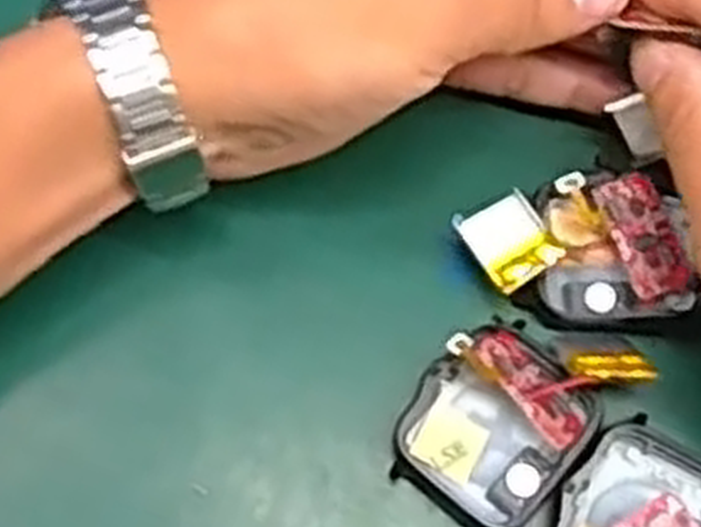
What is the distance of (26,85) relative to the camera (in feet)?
0.892

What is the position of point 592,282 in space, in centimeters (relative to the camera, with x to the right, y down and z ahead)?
(5.9, 0.5, 31.4)

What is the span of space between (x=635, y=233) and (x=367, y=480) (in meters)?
0.089

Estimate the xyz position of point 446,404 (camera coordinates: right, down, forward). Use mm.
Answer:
(23, 34, 310)

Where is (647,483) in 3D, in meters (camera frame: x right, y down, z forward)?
(0.070, 0.052, 0.304)

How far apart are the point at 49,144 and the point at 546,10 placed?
117mm

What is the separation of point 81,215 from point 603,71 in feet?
0.441

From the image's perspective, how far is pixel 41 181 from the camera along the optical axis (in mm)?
276

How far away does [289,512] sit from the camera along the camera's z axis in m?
0.312

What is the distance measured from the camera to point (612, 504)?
0.303 metres

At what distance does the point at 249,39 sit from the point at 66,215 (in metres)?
0.057

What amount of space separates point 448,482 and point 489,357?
3.1cm

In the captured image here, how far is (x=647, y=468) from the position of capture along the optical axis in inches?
11.98

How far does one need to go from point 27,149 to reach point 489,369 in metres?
0.117

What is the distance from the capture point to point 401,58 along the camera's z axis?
271 millimetres

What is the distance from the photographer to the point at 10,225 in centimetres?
27.7

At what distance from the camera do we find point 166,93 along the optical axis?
0.890 feet

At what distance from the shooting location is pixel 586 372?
0.964 feet
